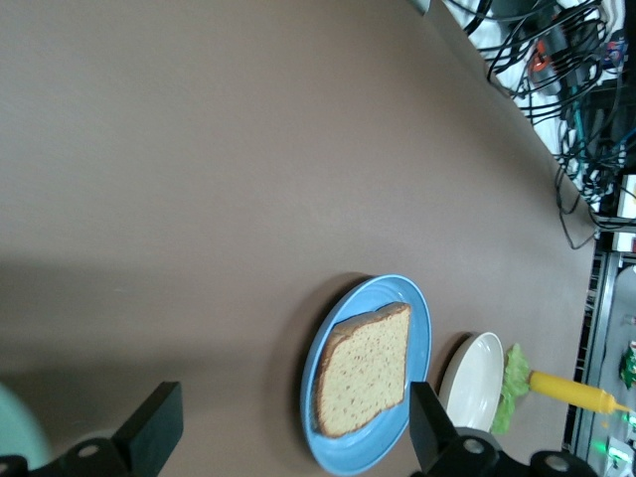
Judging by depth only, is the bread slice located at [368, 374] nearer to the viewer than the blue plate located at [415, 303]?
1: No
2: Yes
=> 2: Yes
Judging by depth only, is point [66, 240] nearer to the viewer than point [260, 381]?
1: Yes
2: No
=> 1: Yes
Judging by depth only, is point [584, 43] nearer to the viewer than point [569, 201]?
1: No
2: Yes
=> 2: Yes
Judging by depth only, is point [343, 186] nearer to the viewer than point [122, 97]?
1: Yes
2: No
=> 2: No
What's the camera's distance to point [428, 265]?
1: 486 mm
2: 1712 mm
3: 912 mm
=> 1: 486 mm
